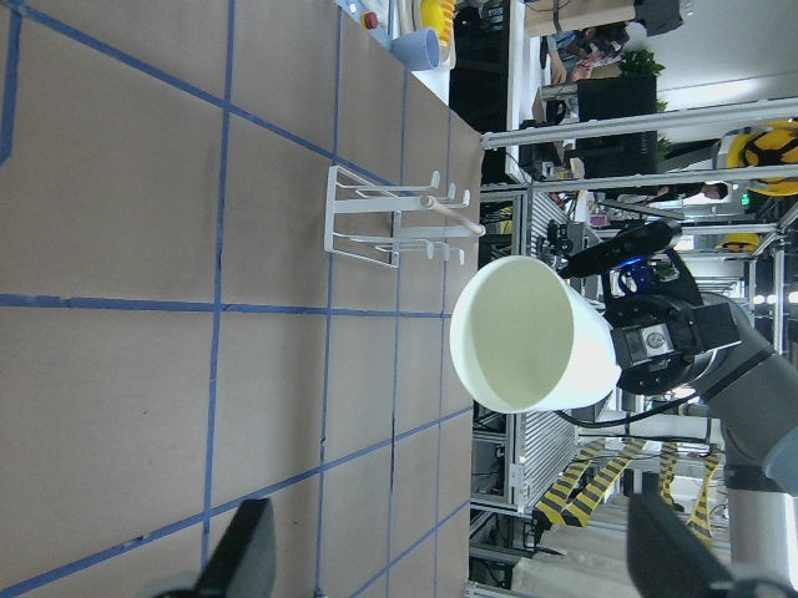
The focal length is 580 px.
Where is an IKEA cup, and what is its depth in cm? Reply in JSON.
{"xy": [508, 373], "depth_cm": 37.2}
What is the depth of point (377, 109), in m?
1.018
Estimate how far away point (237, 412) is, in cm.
71.0
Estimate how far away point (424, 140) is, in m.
1.207
